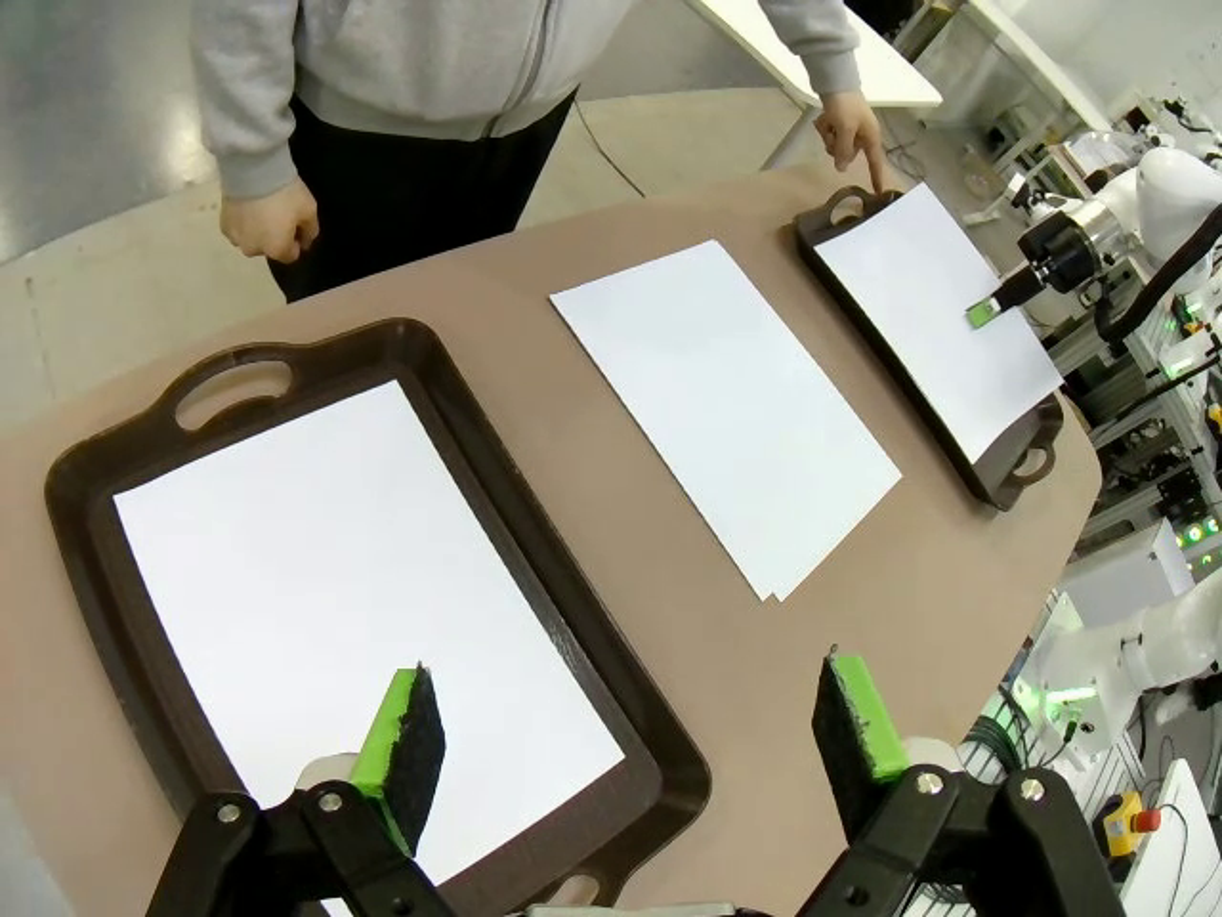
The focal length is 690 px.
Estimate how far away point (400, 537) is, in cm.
41.9
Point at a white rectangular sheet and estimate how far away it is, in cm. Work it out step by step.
Pixel: (783, 469)
Endpoints: (639, 265), (835, 543)
Span in pixels = √((835 - 639)² + (543 - 265)²) = 340 px
True span ≈ 30.0 cm
Distance = focal length × true span / span in pixels = 690 × 30.0 / 340 = 60.9 cm
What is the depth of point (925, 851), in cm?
7.5
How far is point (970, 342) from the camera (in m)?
0.72
